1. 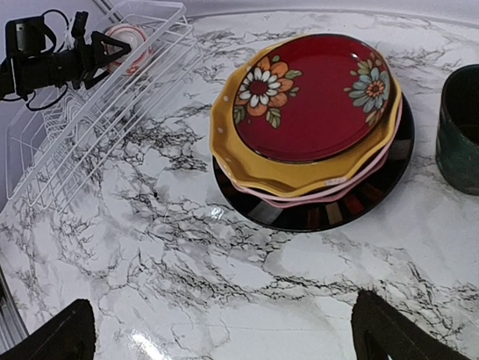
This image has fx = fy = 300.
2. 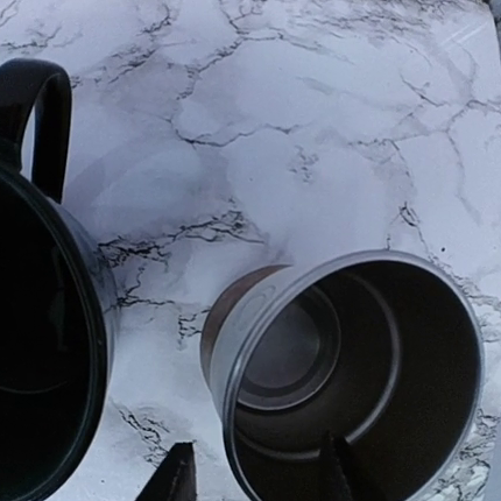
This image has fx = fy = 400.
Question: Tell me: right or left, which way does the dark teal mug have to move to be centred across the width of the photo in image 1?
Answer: Left.

